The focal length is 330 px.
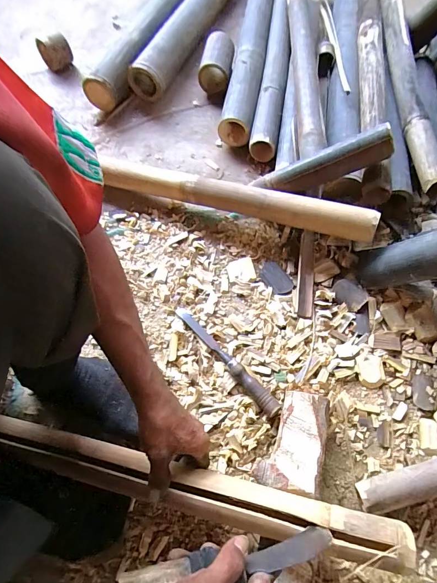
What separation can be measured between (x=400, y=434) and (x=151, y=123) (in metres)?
0.86

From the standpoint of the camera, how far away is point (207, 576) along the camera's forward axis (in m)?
0.27

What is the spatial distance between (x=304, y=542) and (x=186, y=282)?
436mm

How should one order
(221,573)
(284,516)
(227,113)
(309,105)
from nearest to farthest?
(221,573)
(284,516)
(309,105)
(227,113)

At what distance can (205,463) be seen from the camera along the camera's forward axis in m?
0.44

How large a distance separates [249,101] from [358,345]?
0.58 metres

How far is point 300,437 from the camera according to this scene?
17.86 inches

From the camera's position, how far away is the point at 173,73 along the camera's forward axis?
866 mm

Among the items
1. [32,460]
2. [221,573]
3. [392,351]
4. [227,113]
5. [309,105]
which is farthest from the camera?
[227,113]

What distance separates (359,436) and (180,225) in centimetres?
50.9

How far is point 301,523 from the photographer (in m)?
0.38

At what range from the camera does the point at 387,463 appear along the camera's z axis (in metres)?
0.47

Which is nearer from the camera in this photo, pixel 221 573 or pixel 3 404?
pixel 221 573

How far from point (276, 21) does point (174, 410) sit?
972 mm

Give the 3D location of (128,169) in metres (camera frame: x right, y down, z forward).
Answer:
(-0.174, -0.236, 0.700)

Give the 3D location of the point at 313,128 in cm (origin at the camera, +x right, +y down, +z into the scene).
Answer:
(18.5, -30.3, 63.9)

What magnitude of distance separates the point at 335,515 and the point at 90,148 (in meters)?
0.49

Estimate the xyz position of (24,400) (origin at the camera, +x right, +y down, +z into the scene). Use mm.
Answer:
(-304, 177, 541)

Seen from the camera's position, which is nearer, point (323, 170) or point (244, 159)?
point (323, 170)

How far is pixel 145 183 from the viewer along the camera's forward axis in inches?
27.07

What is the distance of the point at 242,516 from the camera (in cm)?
38.7

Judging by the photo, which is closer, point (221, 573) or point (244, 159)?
point (221, 573)

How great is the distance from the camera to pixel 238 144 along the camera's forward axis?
76.9 centimetres
